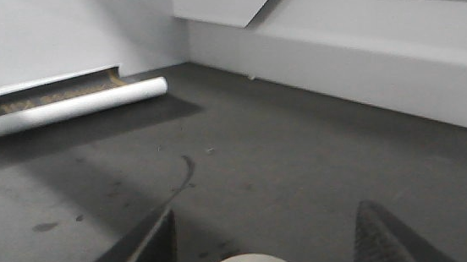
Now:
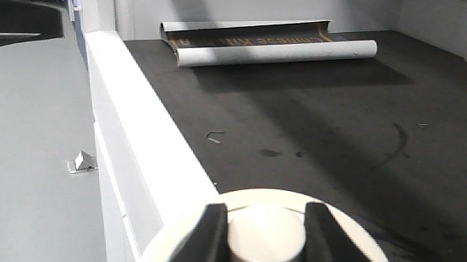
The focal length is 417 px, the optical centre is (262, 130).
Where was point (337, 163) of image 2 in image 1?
[121, 215]
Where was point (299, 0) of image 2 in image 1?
[79, 51]
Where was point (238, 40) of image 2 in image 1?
[18, 104]
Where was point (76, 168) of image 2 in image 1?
out of view
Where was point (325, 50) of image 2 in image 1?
[112, 97]
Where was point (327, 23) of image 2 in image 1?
[117, 68]
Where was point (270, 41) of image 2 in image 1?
[54, 99]
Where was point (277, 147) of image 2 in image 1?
[54, 217]
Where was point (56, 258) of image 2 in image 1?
out of view
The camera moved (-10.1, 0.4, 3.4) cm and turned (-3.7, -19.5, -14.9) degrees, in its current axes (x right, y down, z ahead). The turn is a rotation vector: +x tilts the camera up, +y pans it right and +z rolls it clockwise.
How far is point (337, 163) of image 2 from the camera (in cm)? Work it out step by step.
Same point in image 1: (121, 215)
Lens distortion: small
Without the rotation = (121, 215) rotated by (3.7, 19.5, 14.9) degrees = (255, 165)
Shift in x = 255 - 337 = -82 px
Pixels from centre = 255 - 262 = -7 px
Depth = (focal length * move right - pixels from centre * move ahead) / shift = (417 * (-10.1) - (-7) * 3.4) / (-82) = (-4211.7 - (-23.8)) / (-82) = -4187.9 / (-82) = 51.1 cm
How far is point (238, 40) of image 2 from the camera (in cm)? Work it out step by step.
Same point in image 1: (18, 104)
Lens distortion: small
Without the rotation = (18, 104) rotated by (3.7, 19.5, 14.9) degrees = (195, 43)
Shift in x = 195 - 238 = -43 px
Pixels from centre = 195 - 262 = -67 px
Depth = (focal length * move right - pixels from centre * move ahead) / shift = (417 * (-10.1) - (-67) * 3.4) / (-43) = (-4211.7 - (-227.8)) / (-43) = -3983.9 / (-43) = 92.6 cm
